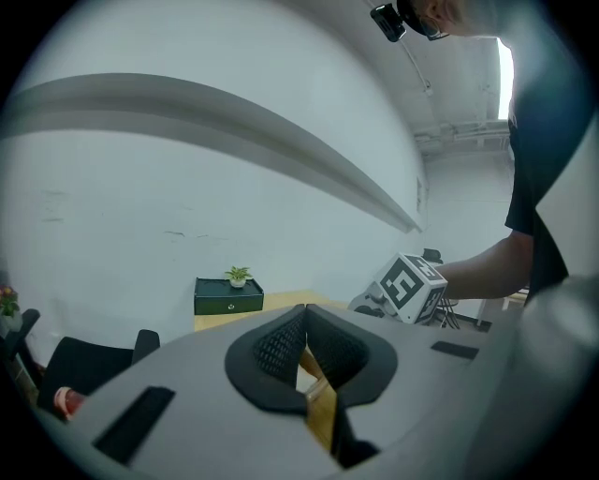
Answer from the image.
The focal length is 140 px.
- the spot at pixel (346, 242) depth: 100.5 centimetres
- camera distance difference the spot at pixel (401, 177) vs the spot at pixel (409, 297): 112.3 centimetres
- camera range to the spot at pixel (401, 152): 126.5 centimetres
